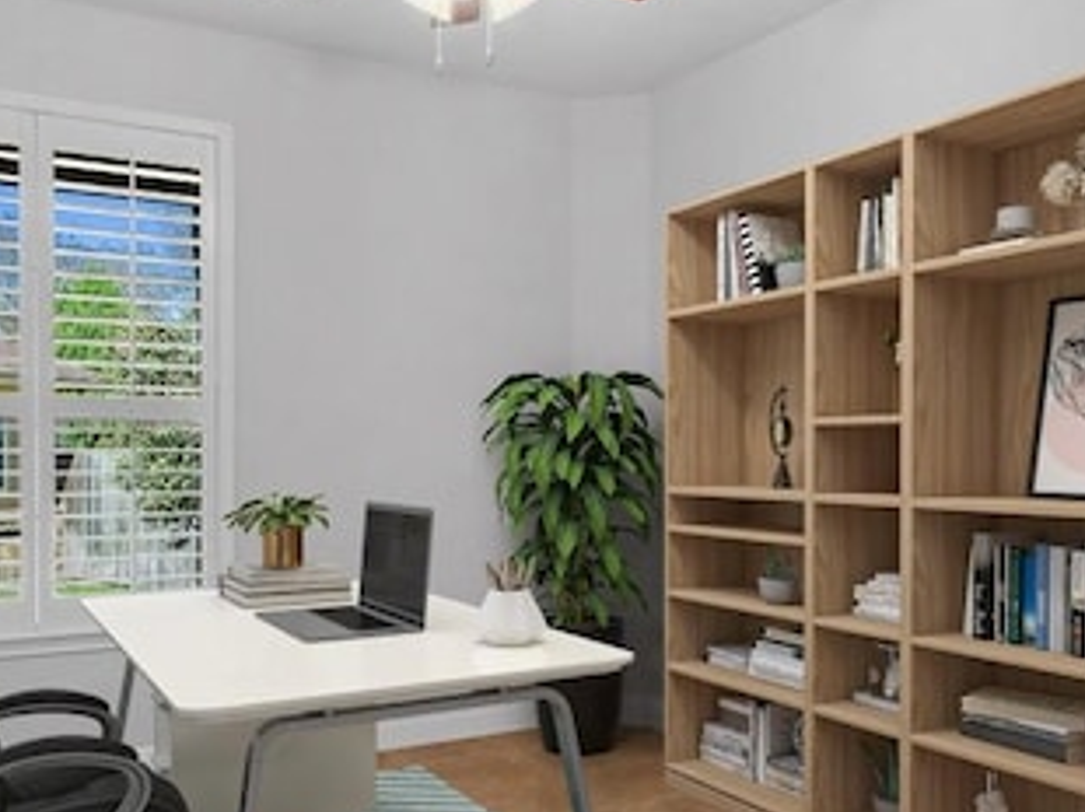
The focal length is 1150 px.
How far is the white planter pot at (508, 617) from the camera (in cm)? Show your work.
Edges: (477, 617), (545, 617)
True size ≈ 15.8 cm
Size in the image = 545 - 477 = 68 px
Depth = focal length × true size / size in the image = 1150 × 15.8 / 68 = 267.2 cm
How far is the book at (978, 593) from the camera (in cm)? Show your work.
Edges: (983, 532), (977, 639)
True size ≈ 30.3 cm
Size in the image = √((983 - 977)² + (639 - 532)²) = 107 px
Depth = focal length × true size / size in the image = 1150 × 30.3 / 107 = 325.7 cm
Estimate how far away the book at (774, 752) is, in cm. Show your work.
Edges: (777, 704), (776, 788)
True size ≈ 29.4 cm
Size in the image = √((777 - 776)² + (788 - 704)²) = 84 px
Depth = focal length × true size / size in the image = 1150 × 29.4 / 84 = 402.5 cm
